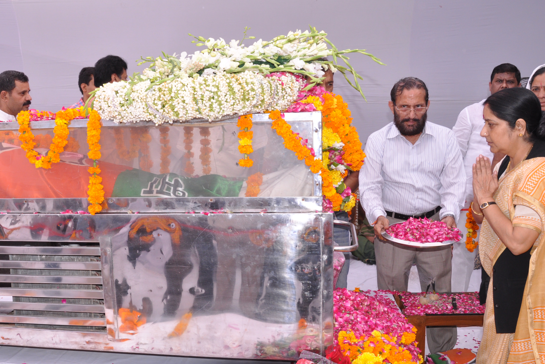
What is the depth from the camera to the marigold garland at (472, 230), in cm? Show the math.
Edges: (471, 203), (471, 252)
Actual span across the line of sight: about 37.6 cm
Span in pixels = 252 - 203 = 49 px
Focal length: about 450 px
Distance from the camera = focal length * actual span / span in pixels = 450 * 37.6 / 49 = 345.3 cm
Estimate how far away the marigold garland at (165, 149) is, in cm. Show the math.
Edges: (164, 126), (165, 173)
Actual span across the line of sight: about 24.7 cm
Span in pixels = sqrt((165 - 164)^2 + (173 - 126)^2) = 47 px
Distance from the camera = focal length * actual span / span in pixels = 450 * 24.7 / 47 = 236.5 cm
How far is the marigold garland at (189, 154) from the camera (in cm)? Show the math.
Edges: (188, 126), (189, 176)
Actual span across the line of sight: about 25.9 cm
Span in pixels = sqrt((189 - 188)^2 + (176 - 126)^2) = 50 px
Distance from the camera = focal length * actual span / span in pixels = 450 * 25.9 / 50 = 233.1 cm
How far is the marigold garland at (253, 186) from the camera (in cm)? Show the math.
Edges: (257, 172), (255, 197)
Actual span across the line of sight: about 12.6 cm
Span in pixels = sqrt((257 - 255)^2 + (197 - 172)^2) = 25 px
Distance from the camera = focal length * actual span / span in pixels = 450 * 12.6 / 25 = 226.8 cm
